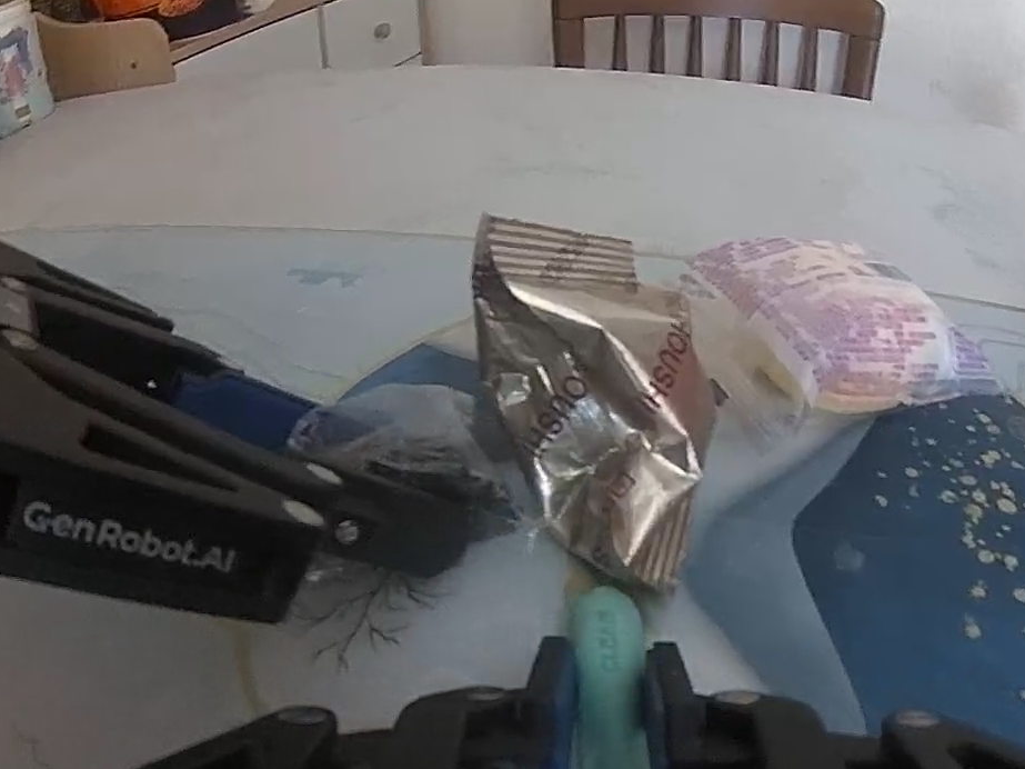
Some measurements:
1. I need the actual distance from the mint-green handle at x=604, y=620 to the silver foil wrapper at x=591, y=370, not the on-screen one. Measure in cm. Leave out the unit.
7.3
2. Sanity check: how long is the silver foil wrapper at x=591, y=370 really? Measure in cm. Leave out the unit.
9.1
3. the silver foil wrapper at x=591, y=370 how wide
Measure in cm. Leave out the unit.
4.8
